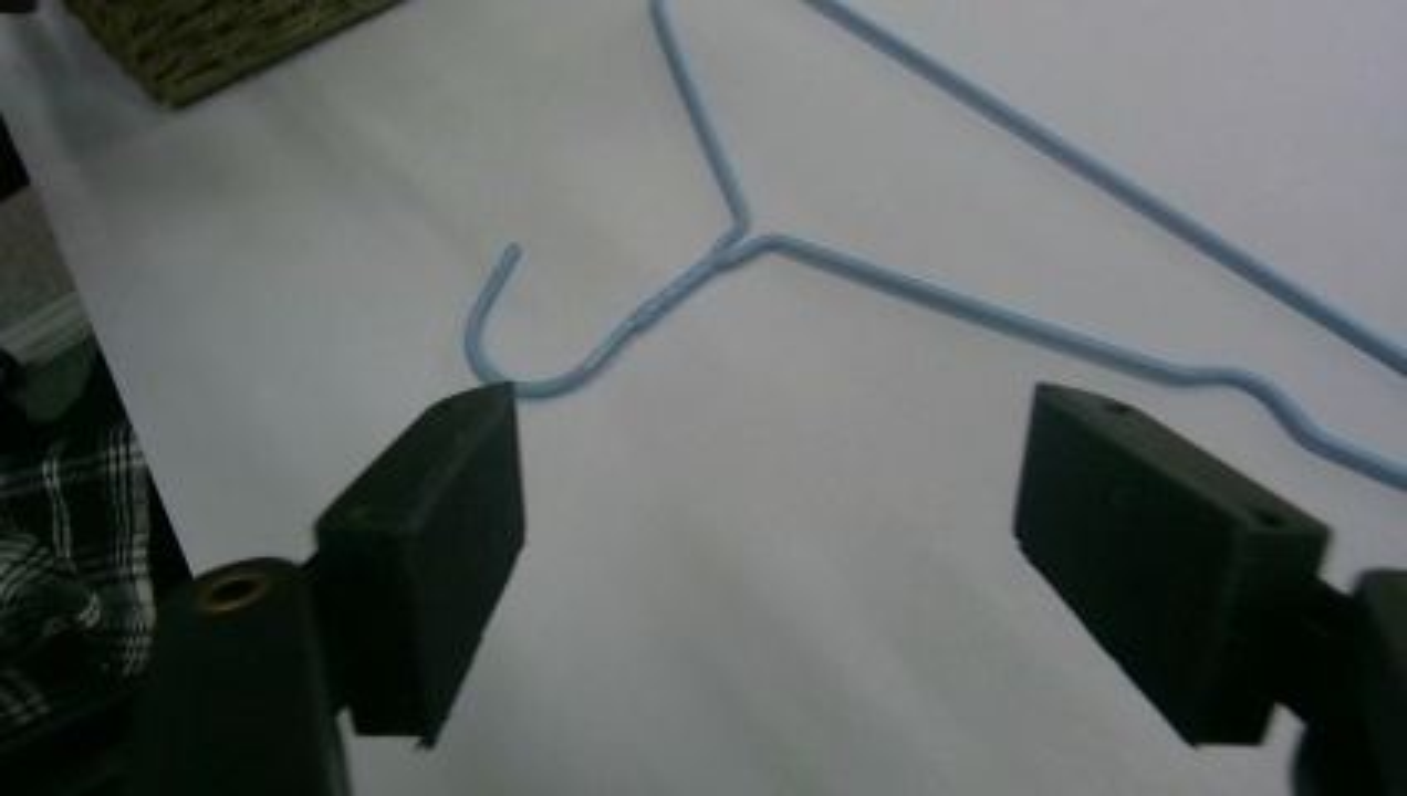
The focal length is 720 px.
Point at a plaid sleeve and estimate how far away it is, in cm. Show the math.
Pixel: (74, 492)
Edges: (77, 436), (77, 691)
Size in the image = 691 - 436 = 255 px
True size ≈ 8.9 cm
Distance from the camera = focal length × true size / size in the image = 720 × 8.9 / 255 = 25.1 cm
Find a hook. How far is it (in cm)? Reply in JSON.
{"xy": [735, 253], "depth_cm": 23.6}
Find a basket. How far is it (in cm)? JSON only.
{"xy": [187, 44], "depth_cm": 27.6}
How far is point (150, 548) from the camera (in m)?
0.243
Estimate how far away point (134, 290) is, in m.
0.250
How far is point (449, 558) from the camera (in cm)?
7.7
